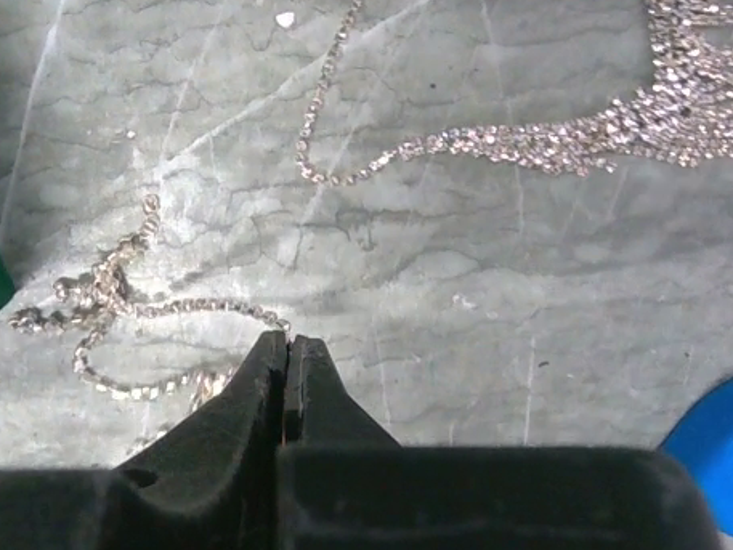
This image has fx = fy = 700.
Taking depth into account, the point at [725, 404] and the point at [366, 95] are 13.4 centimeters apart.
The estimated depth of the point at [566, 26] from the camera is 17.0 centimeters.
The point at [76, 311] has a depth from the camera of 18.9 centimeters.
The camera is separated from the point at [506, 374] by 20.5 centimeters.
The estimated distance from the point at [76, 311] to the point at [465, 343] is 11.0 centimeters.
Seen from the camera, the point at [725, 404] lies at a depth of 20.4 centimeters.
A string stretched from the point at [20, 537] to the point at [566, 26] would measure 17.0 centimeters.
